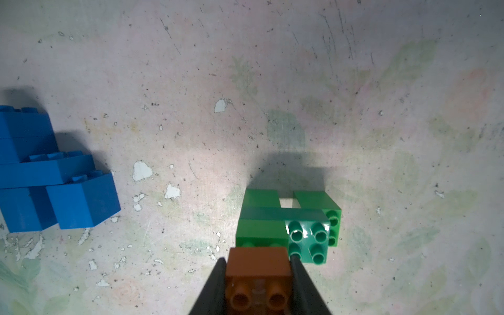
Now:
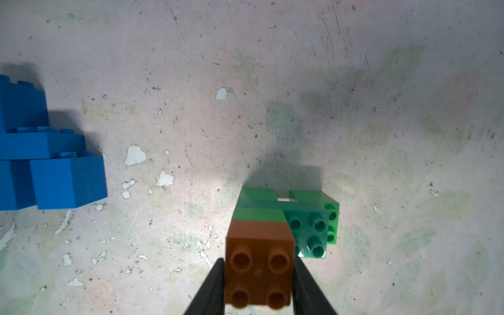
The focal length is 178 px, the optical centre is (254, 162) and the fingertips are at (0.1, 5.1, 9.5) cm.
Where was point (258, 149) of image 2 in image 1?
[260, 159]
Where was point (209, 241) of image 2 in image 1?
[218, 245]
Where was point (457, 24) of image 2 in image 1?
[477, 10]
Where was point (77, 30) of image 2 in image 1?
[69, 48]
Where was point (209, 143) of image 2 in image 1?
[211, 155]
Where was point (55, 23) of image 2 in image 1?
[47, 43]
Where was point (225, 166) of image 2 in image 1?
[228, 176]
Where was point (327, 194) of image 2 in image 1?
[331, 197]
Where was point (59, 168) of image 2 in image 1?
[73, 192]
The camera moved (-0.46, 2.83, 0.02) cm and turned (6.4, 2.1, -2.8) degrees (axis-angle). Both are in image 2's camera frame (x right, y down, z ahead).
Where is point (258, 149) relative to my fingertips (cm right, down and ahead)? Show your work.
In image 1: (260, 159)
Lens distortion: small
Without the rotation = (260, 159) rotated by (-6.4, -2.1, 2.8) degrees = (253, 179)
Disparity in y = 179 - 149 = 30 px
Pixels from centre = 179 - 162 = 17 px
Depth = (focal length * move down - pixels from centre * move ahead) / disparity = (178 * 2.83 - 17 * 0.02) / 30 = (503.74 - 0.34) / 30 = 503.4 / 30 = 16.8 cm
Right of the camera = (x - centre x) * depth / focal length = (258 - 254) * 16.8 / 178 = 0.4 cm
Down from the camera = (y - centre y) * depth / focal length = (149 - 162) * 16.8 / 178 = -1.2 cm
Offset = (right, down, depth) - fingertips = (0.4, -1.2, 16.8) - (0.1, 5.1, 9.5) = (0.3, -6.3, 7.3) cm
Between the fingers? no
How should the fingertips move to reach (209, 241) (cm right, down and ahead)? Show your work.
In image 1: (218, 245)
Lens distortion: small
Without the rotation = (218, 245) rotated by (-6.4, -2.1, 2.8) degrees = (204, 269)
Disparity in y = 269 - 241 = 28 px
Pixels from centre = 269 - 162 = 107 px
Depth = (focal length * move down - pixels from centre * move ahead) / disparity = (178 * 2.83 - 107 * 0.02) / 28 = (503.74 - 2.14) / 28 = 501.6 / 28 = 17.9 cm
Right of the camera ≈ -4.6 cm
Down from the camera ≈ 7.4 cm
Offset = (right, down, depth) - fingertips = (-4.6, 7.4, 17.9) - (0.1, 5.1, 9.5) = (-4.7, 2.3, 8.4) cm
Between the fingers? no
